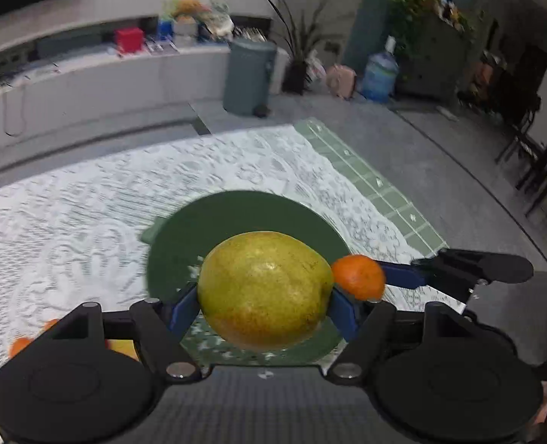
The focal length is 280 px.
Along the camera's depth axis, how much farther is the spot at [239, 113] than the big yellow-green pear @ [264, 289]? I need it in millimeters. Answer: The spot at [239, 113] sits 1345 millimeters further back.
what depth is the spot at [341, 46] at
I need it in millimeters. Answer: Maybe 1971 millimeters.
Tell me the distance from the viewpoint to the spot at [150, 289]. I need it in millimeters. Answer: Its depth is about 208 millimeters.
How much distance separates the camera from the spot at [485, 99]? I need it in millimeters. Answer: It's about 3454 millimeters away.
Which is farther out, the spot at [302, 405] or the spot at [287, 294]? Answer: It's the spot at [287, 294].
I'd like to know the distance between the big yellow-green pear @ [264, 289] and the spot at [239, 113]. I need it in millimeters. Answer: 1493 millimeters
